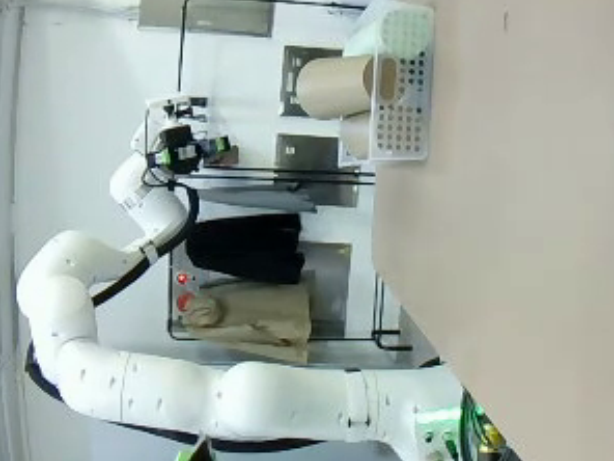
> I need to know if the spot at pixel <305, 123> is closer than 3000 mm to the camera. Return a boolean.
False
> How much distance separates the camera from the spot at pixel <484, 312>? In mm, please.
674 mm
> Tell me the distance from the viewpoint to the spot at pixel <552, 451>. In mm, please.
508 mm
